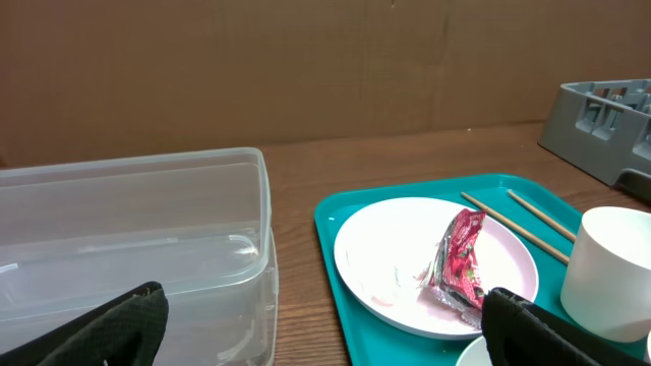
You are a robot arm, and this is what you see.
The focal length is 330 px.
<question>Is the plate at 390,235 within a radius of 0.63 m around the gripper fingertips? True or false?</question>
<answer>true</answer>
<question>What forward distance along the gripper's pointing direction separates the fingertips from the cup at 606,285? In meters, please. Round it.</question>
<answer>0.11 m</answer>
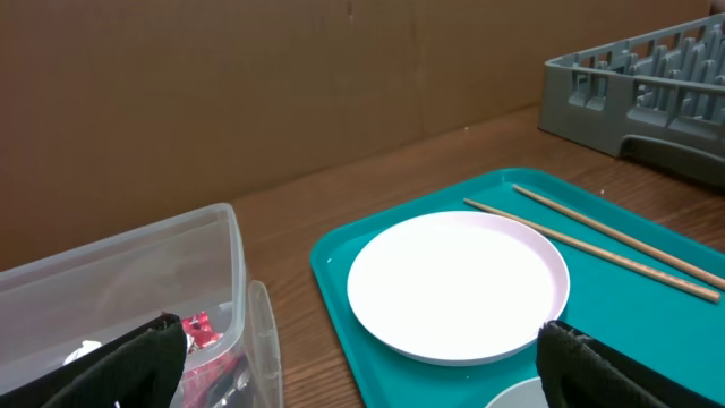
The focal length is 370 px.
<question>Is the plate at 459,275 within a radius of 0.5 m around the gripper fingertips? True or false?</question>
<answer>true</answer>
